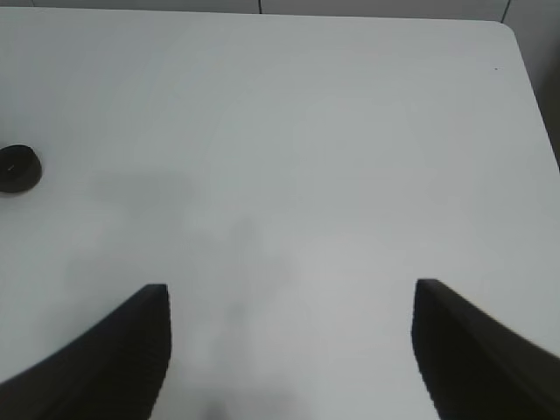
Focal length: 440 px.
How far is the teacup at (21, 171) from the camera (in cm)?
44.0
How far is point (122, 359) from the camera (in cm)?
8.9
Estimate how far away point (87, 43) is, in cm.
55.0
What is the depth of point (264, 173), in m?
0.44
